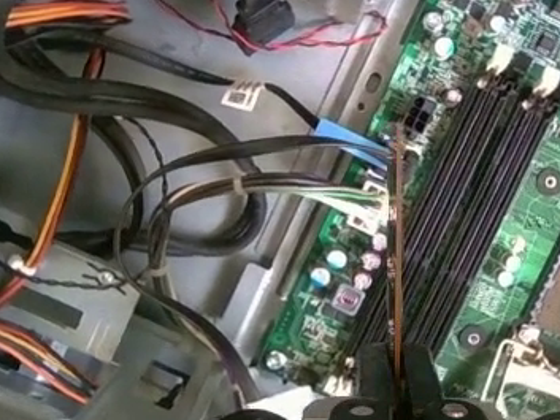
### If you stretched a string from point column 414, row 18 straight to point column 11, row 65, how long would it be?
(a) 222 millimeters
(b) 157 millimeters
(b)

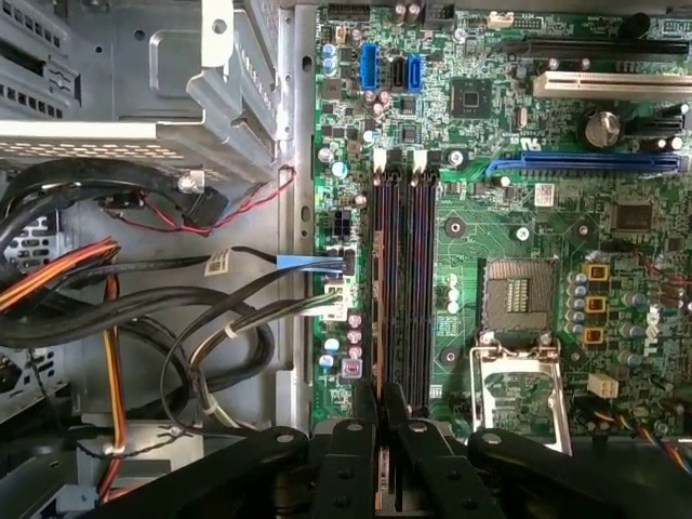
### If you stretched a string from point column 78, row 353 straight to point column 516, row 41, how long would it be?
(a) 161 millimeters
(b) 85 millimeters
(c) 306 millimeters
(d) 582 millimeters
(c)

